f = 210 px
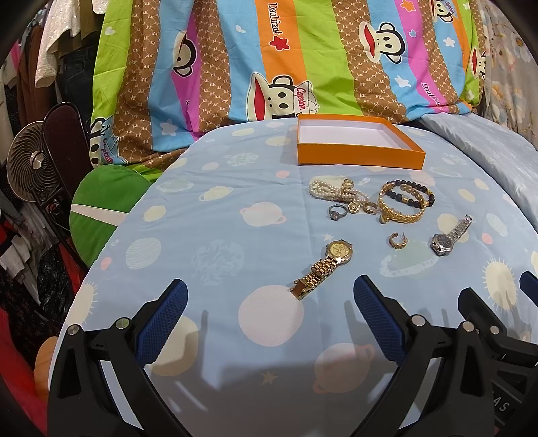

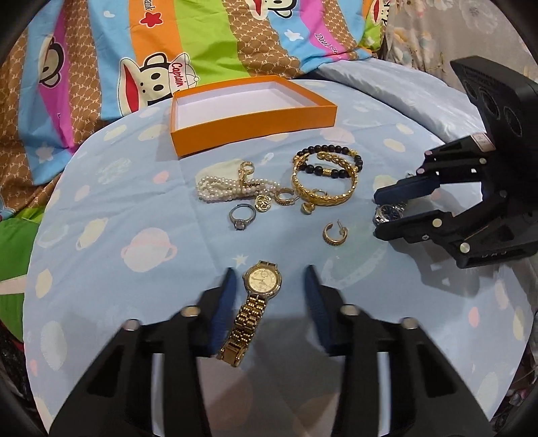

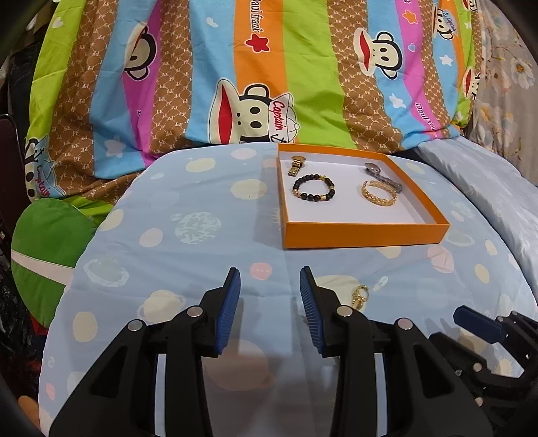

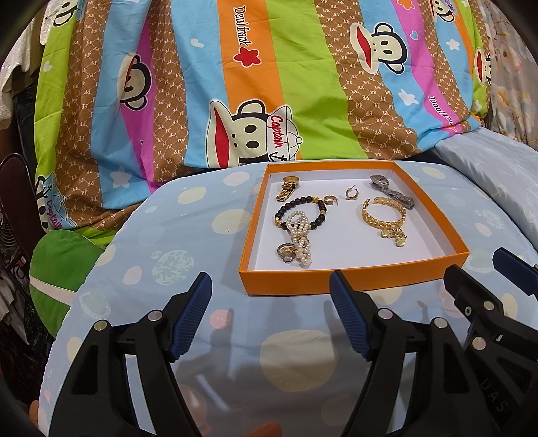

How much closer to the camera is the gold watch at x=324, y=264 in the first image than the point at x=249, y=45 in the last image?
9.0 in.
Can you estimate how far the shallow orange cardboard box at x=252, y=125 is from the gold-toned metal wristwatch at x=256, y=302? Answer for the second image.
7.2 in.
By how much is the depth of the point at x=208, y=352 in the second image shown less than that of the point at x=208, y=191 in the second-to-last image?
8.0 in.
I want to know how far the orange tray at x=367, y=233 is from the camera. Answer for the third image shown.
7.2 in.
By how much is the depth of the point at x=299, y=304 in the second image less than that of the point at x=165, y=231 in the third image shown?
3.7 in.
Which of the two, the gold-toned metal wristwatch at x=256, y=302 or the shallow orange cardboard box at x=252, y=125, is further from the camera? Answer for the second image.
The shallow orange cardboard box.
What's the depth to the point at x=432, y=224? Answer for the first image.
6.9 in.
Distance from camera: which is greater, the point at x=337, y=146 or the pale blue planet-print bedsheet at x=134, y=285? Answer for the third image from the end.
The point at x=337, y=146.
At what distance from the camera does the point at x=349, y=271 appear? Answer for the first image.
6.1 in.
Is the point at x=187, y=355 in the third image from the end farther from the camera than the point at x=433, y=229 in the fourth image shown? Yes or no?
No.
